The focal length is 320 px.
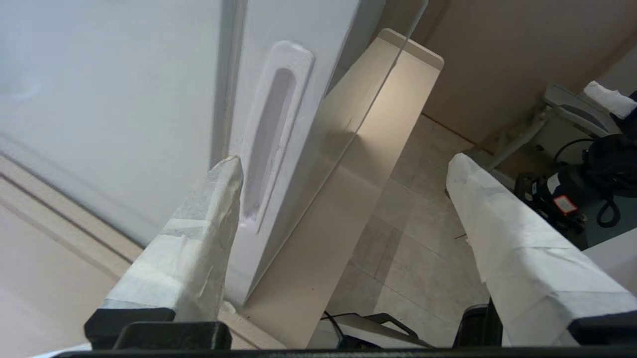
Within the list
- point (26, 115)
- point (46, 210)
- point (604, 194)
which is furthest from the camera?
point (604, 194)

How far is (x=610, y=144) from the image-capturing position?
1.832 feet

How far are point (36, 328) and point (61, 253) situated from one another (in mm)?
74

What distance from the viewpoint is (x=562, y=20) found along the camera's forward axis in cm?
129.9

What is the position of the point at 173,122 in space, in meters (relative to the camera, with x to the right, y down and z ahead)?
(-0.092, -0.040, 0.207)

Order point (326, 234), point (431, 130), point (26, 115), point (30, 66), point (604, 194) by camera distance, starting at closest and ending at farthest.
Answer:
point (30, 66), point (26, 115), point (326, 234), point (604, 194), point (431, 130)

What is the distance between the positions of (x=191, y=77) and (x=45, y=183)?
294 millimetres

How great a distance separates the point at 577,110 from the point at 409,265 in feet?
3.433

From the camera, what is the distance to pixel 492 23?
1.403 m

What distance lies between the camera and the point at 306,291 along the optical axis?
0.391m

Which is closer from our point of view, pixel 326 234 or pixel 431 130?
pixel 326 234

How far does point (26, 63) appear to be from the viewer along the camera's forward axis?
227mm

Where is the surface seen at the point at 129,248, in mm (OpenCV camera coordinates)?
(-197, 68, 337)

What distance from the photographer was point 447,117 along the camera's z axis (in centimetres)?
182.8

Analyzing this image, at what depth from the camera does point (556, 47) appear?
1.380 m

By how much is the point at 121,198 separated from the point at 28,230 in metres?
0.130

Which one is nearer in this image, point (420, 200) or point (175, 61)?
point (175, 61)

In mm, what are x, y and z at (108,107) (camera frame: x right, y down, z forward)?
(-146, -54, 223)

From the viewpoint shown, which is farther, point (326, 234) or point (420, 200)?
point (420, 200)

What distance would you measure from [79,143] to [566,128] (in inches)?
71.50

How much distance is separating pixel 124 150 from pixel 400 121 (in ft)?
1.801

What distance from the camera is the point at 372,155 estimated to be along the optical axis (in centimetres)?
58.5

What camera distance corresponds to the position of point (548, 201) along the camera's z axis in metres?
0.621
